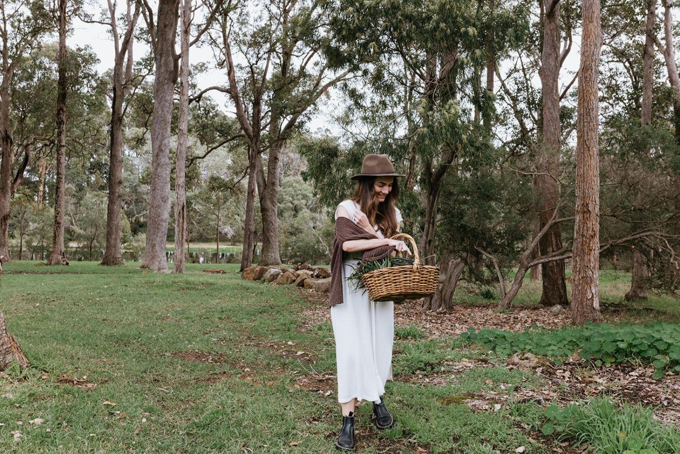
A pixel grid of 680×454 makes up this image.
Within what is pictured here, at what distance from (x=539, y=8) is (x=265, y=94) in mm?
11742

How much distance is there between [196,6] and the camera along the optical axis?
66.9 feet

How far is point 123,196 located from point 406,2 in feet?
133

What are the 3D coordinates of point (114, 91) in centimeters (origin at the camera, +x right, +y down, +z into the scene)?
(-976, -587, 2133)

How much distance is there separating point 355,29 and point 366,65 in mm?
1065

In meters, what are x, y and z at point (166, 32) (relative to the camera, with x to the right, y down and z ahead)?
(-6.29, -7.06, 17.89)

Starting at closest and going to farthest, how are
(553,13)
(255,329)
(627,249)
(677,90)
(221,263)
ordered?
1. (255,329)
2. (627,249)
3. (553,13)
4. (677,90)
5. (221,263)

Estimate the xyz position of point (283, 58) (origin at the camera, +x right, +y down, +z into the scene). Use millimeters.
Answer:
(-2440, -7275, 21344)

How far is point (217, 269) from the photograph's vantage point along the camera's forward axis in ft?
79.9

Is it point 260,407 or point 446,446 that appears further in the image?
point 260,407

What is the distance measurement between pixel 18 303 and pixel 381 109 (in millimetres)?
8516

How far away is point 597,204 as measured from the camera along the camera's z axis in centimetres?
786

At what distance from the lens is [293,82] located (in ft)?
69.2

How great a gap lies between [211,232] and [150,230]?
89.0 ft

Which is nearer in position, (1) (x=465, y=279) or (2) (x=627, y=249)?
(2) (x=627, y=249)

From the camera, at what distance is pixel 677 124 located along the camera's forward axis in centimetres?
1509

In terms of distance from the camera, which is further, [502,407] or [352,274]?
[502,407]

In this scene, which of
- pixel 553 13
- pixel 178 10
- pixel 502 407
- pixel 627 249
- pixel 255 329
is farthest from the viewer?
pixel 178 10

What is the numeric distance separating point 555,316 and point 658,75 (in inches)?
555

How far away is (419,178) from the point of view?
11.7 meters

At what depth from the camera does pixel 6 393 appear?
165 inches

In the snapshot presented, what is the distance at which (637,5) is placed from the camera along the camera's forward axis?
1709 centimetres

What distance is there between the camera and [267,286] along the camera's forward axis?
15.2 metres
